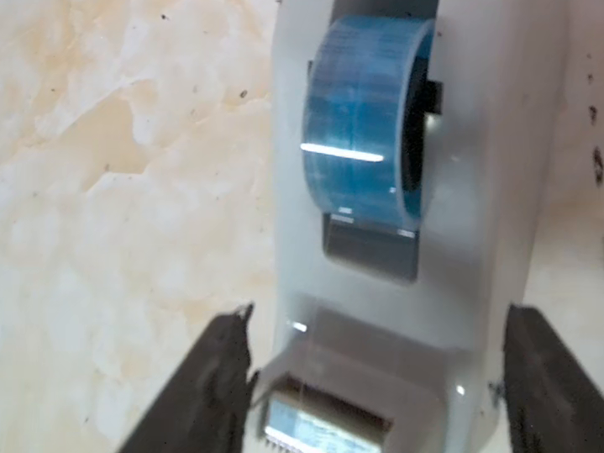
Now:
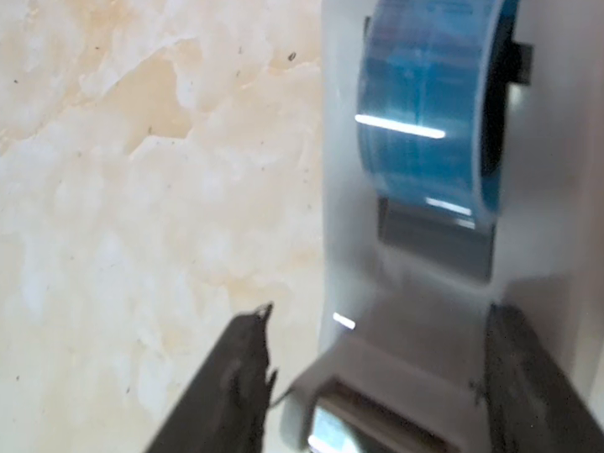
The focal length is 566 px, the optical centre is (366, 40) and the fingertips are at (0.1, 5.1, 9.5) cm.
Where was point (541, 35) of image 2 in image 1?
[449, 74]
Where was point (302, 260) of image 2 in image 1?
[255, 279]
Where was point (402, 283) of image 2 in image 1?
[345, 290]
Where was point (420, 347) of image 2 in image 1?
[360, 342]
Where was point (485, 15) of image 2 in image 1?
[405, 59]
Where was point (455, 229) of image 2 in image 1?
[394, 238]
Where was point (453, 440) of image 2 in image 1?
[387, 416]
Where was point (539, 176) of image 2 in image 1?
[452, 189]
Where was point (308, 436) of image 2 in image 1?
[265, 427]
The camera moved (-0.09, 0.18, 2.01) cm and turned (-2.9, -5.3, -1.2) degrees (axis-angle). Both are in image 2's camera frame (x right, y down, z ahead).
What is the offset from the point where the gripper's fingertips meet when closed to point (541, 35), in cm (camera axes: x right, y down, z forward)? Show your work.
Match in image 1: (449, 74)
Lens distortion: small
Corrected for the turn = (449, 74) rotated by (2.9, 5.3, 1.2) degrees = (503, 48)
Parallax in x = 503 − 541 = -38 px
Pixels from centre = 503 − 366 = 137 px
Depth = (focal length × move right − pixels from centre × move ahead) ÷ parallax = (566 × (-0.09) − 137 × 2.01) ÷ (-38) = (-50.94 − 275.37) ÷ (-38) = -326.31 ÷ (-38) = 8.6 cm
Right of the camera = (x − centre x) × depth ÷ focal length = (541 − 366) × 8.6 ÷ 566 = 2.7 cm
Down from the camera = (y − centre y) × depth ÷ focal length = (35 − 40) × 8.6 ÷ 566 = -0.1 cm
From the fingertips = (right, down, depth) − fingertips = (2.7, -0.1, 8.6) − (0.1, 5.1, 9.5) = (2.6, -5.2, -0.9) cm
Would the fingertips close on that exact spot? no
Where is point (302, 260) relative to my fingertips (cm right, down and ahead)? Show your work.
Match in image 1: (255, 279)
Lens distortion: small, but non-square pixels can throw off triangulation
Depth by eye ≈ 15.5 cm
Right of the camera ≈ -1.8 cm
Down from the camera ≈ 5.6 cm
From the fingertips = (right, down, depth) − fingertips = (-1.8, 5.6, 15.5) − (0.1, 5.1, 9.5) = (-1.9, 0.5, 6.0) cm
Would the fingertips close on that exact spot? no
